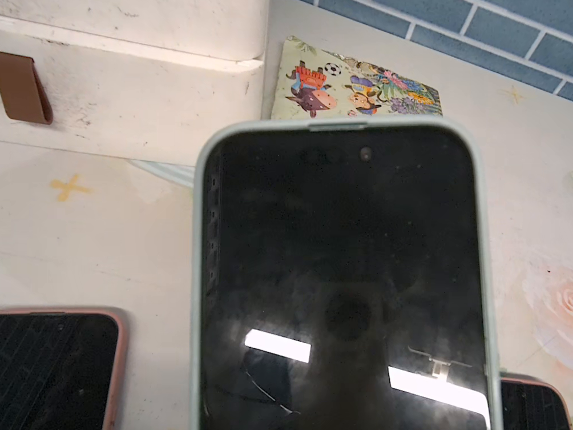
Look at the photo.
Depth to the point at (320, 180), please.
Options: 9.3 cm | 16.3 cm | 49.7 cm | 28.4 cm

9.3 cm

How much more remote from the camera is the point at (90, 297) than the point at (337, 247)?
Options: 6.6 cm | 3.1 cm | 14.2 cm | 30.7 cm

14.2 cm

What is the depth value of the point at (295, 354)?
Options: 5.0 cm | 2.9 cm | 8.5 cm | 14.5 cm

8.5 cm

Determine the distance from the point at (498, 106) to the point at (90, 297).
Options: 43.5 cm | 83.0 cm

43.5 cm

Estimate the distance between the camera and the point at (498, 106).
Options: 42.5 cm | 21.1 cm

42.5 cm

What is the distance between the camera and the point at (467, 95)?
Options: 93.2 cm | 42.5 cm

42.5 cm

please estimate depth for the point at (567, 173)
Options: 17.4 cm | 37.3 cm

37.3 cm

